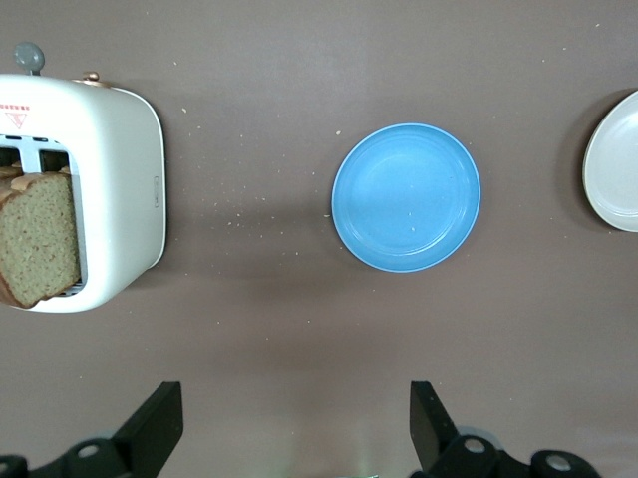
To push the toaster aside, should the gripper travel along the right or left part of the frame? left
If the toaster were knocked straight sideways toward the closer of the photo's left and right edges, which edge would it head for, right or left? left
